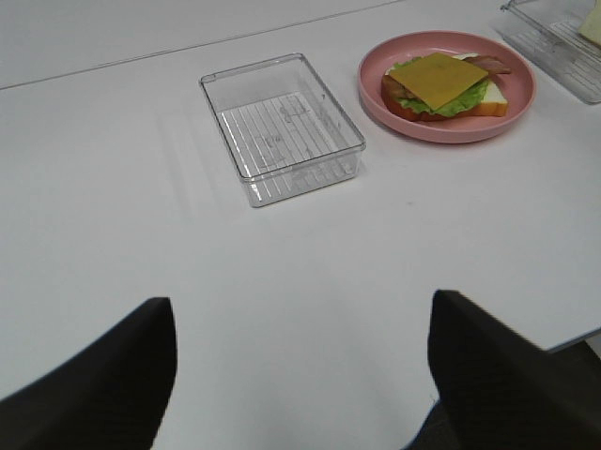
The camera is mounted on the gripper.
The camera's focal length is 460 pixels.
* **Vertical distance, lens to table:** 14 inches
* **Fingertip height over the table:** 10 inches
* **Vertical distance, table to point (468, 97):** 1 inch
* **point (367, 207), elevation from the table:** 0 inches
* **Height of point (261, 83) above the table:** 1 inch
